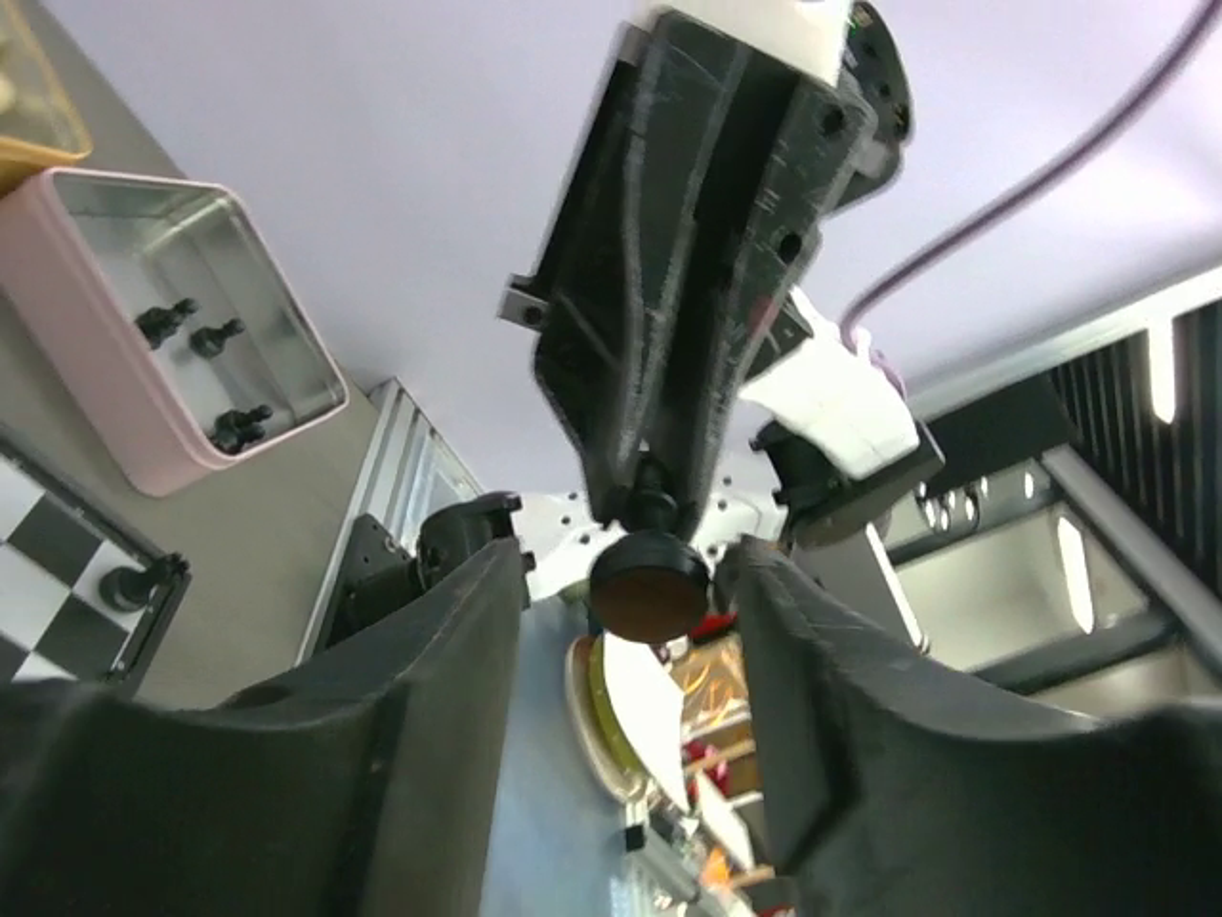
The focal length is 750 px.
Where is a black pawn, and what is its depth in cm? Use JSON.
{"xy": [210, 342], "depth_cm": 52.7}
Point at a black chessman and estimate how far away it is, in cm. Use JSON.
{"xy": [128, 587], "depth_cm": 36.2}
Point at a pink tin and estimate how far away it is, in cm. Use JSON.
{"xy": [146, 285], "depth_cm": 50.2}
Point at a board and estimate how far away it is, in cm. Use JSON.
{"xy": [62, 543], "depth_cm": 35.2}
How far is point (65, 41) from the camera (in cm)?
53.8
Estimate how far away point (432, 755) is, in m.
0.09
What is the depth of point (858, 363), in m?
0.43
